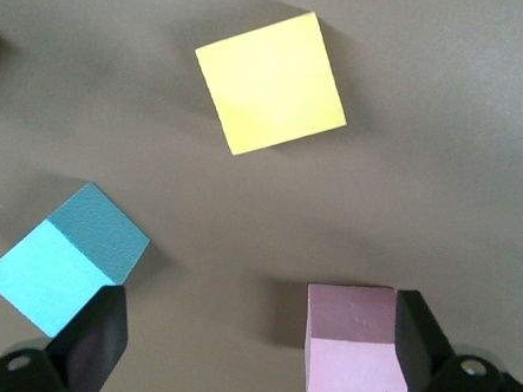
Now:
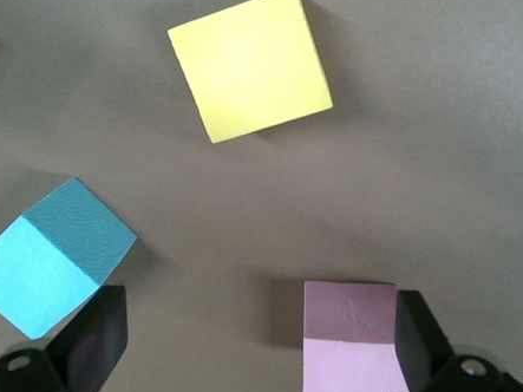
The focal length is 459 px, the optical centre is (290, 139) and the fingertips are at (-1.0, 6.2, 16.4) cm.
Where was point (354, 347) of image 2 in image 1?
[357, 347]
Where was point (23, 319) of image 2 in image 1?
[42, 317]
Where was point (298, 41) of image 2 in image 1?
[316, 64]
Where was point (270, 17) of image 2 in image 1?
[292, 40]
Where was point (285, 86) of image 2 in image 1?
[303, 105]
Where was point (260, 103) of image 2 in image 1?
[280, 119]
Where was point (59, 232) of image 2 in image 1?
[80, 235]
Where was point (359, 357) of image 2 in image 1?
[361, 356]
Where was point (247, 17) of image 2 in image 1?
[270, 39]
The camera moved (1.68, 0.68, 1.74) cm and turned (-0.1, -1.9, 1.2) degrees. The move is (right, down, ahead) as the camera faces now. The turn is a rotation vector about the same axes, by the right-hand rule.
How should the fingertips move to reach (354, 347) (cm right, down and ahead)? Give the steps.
In image 1: (357, 347)
Lens distortion: small
Corrected for the turn = (357, 347) rotated by (0.1, 1.9, -1.2) degrees = (377, 346)
Parallax in x = 377 - 354 = 23 px
Pixels from centre = 377 - 290 = 87 px
Depth = (focal length * move right - pixels from centre * move ahead) / parallax = (459 * 1.68 - 87 * 1.74) / 23 = (771.12 - 151.38) / 23 = 619.74 / 23 = 26.9 cm
Right of the camera = (x - centre x) * depth / focal length = (354 - 290) * 26.9 / 459 = 3.8 cm
Down from the camera = (y - centre y) * depth / focal length = (347 - 139) * 26.9 / 459 = 12.2 cm
From the fingertips = (right, down, depth) - fingertips = (3.8, 12.2, 26.9) - (-1.0, 6.2, 16.4) = (4.8, 6.0, 10.5) cm
Would the fingertips close on that exact spot? no
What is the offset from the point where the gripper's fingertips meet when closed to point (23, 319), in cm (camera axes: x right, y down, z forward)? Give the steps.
In image 1: (42, 317)
Lens distortion: small
Corrected for the turn = (42, 317) rotated by (0.1, 1.9, -1.2) degrees = (65, 318)
Parallax in x = 65 - 23 = 42 px
Pixels from centre = 65 - 290 = -225 px
Depth = (focal length * move right - pixels from centre * move ahead) / parallax = (459 * 1.68 - (-225) * 1.74) / 42 = (771.12 - (-391.5)) / 42 = 1162.62 / 42 = 27.7 cm
Right of the camera ~ -16.4 cm
Down from the camera ~ 10.9 cm
From the fingertips = (right, down, depth) - fingertips = (-16.4, 10.9, 27.7) - (-1.0, 6.2, 16.4) = (-15.4, 4.7, 11.3) cm
Would the fingertips close on that exact spot? no
